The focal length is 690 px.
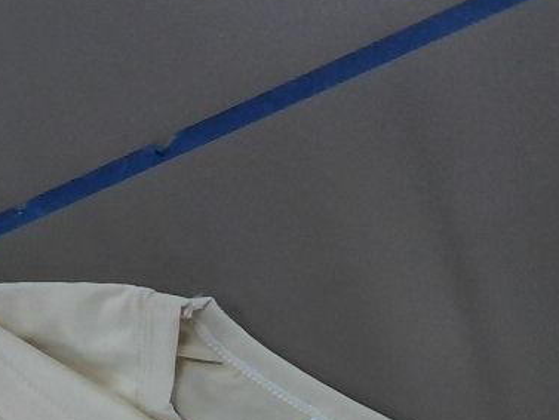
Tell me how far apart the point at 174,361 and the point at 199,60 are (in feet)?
0.437

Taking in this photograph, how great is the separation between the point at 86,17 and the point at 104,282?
0.397 feet

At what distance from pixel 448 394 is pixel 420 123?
0.113 metres

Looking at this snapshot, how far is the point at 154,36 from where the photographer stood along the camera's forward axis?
30.9 cm

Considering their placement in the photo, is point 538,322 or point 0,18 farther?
point 0,18

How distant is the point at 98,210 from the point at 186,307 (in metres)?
0.061

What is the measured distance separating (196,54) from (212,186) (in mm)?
59

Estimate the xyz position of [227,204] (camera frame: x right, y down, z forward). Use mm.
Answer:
(-23, -3, 299)

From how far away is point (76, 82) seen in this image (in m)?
0.313

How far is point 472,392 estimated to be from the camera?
0.930 feet

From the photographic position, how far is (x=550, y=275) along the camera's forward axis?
28.2cm

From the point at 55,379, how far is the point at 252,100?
15.3cm

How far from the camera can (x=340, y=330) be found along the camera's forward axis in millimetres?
291

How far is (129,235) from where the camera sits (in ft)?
1.000

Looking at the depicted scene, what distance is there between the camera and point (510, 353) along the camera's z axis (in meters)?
0.282

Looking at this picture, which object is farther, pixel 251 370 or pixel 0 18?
pixel 0 18

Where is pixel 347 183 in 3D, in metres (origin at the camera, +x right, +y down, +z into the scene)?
(0.029, -0.011, 0.294)

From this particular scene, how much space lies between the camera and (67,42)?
0.315 meters

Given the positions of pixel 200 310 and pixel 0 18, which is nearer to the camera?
pixel 200 310

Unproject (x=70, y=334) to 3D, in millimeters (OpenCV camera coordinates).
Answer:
(-95, 56, 303)

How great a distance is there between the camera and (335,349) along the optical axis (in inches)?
11.47
